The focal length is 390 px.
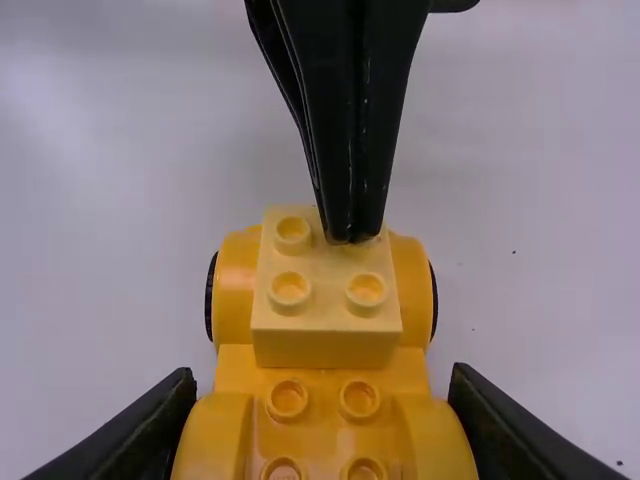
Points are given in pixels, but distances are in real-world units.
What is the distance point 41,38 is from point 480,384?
0.33 meters

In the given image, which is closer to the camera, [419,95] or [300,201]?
[300,201]

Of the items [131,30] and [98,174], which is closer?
[98,174]

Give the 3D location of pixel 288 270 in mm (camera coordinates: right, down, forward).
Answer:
(-7, 6, 88)

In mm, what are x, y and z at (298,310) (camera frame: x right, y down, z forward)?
(-5, 14, 85)

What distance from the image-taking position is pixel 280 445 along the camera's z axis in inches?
3.29

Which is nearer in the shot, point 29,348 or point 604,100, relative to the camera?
point 29,348

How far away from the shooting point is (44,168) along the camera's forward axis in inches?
6.83

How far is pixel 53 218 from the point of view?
0.15 m

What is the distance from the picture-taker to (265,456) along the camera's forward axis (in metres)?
0.08

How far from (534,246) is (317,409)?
0.372 feet

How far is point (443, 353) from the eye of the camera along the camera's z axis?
123 mm

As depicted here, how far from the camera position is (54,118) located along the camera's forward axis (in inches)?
7.85

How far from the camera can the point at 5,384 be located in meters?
0.11

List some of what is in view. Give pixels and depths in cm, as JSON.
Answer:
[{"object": "pale yellow block", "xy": [325, 345], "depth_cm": 8.8}]

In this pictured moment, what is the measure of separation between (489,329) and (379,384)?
0.182 ft

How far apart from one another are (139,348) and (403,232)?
10.3 centimetres

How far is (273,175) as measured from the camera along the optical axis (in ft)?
0.58
